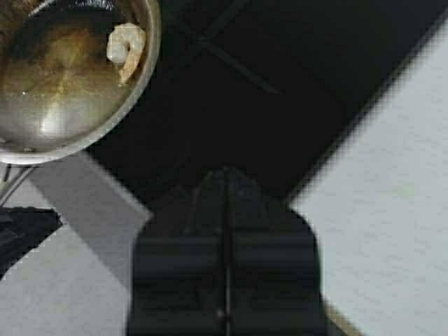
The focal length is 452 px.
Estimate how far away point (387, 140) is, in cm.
40.3
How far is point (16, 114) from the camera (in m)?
0.389
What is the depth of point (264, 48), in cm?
46.0
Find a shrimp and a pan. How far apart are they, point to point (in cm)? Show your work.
Shrimp: at (125, 49), depth ≈ 38.9 cm
Pan: at (69, 76), depth ≈ 39.7 cm
Gap in the image plane ≈ 5.6 cm
Depth gap = 39.7 - 38.9 = 0.8 cm
Straight-line distance = √(gap in the image plane² + depth gap²) = √(5.6² + 0.8²) = 5.7 cm
